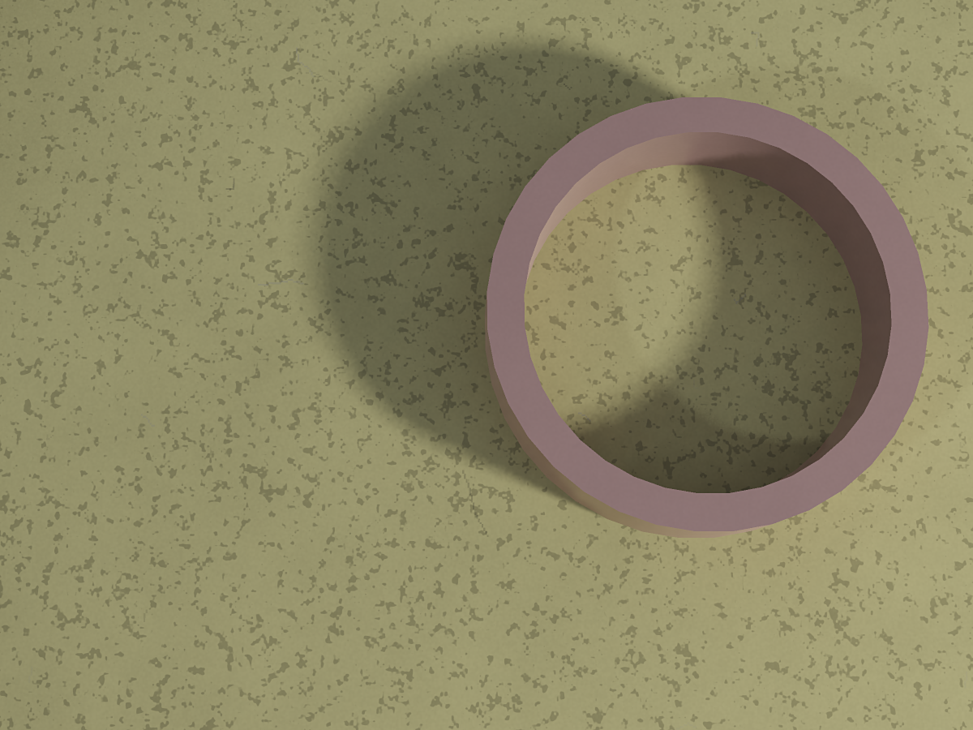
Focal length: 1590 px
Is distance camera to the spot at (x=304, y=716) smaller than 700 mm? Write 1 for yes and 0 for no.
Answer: 1
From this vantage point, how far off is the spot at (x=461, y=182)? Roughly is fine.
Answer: 356 mm.
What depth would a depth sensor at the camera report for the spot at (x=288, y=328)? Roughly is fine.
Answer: 350 mm.
